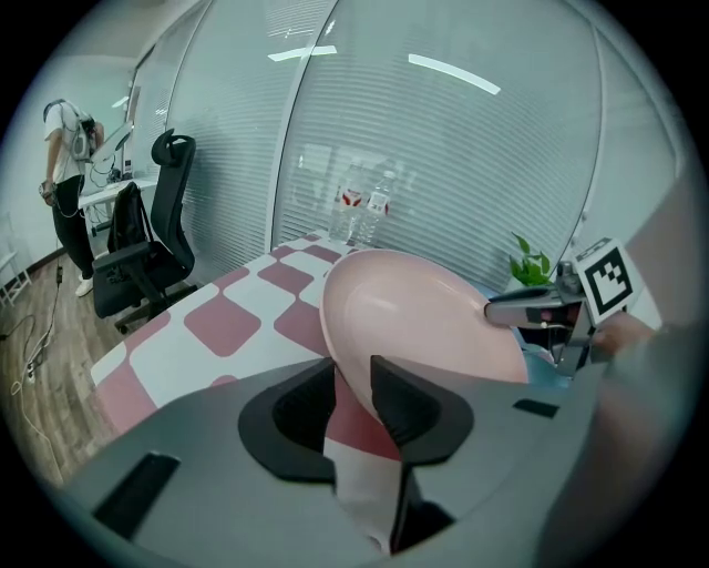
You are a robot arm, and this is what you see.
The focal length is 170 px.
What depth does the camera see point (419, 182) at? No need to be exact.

Approx. 0.45 m

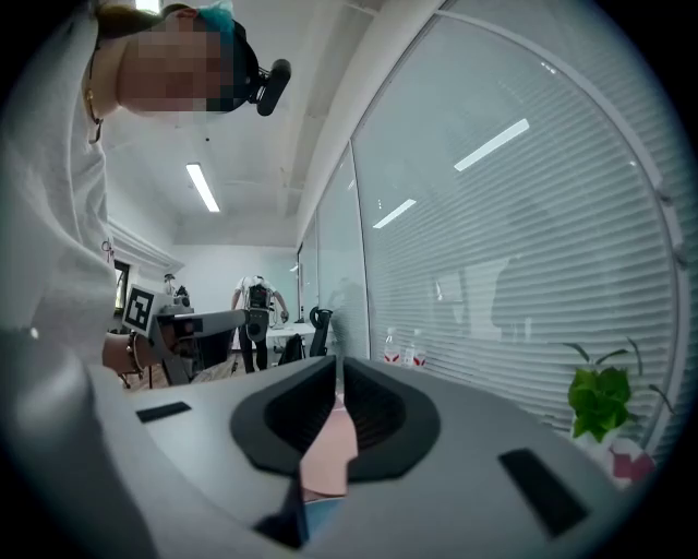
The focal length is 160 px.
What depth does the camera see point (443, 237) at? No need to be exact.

Approx. 0.49 m

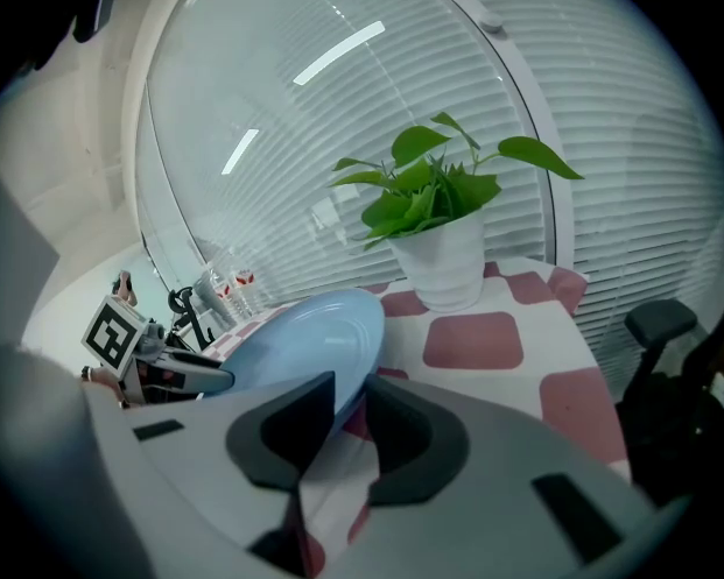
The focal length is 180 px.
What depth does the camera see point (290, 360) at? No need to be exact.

Approx. 0.21 m

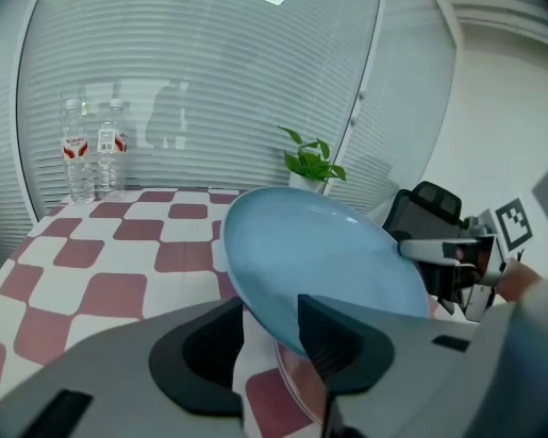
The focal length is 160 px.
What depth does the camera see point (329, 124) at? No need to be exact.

Approx. 0.53 m

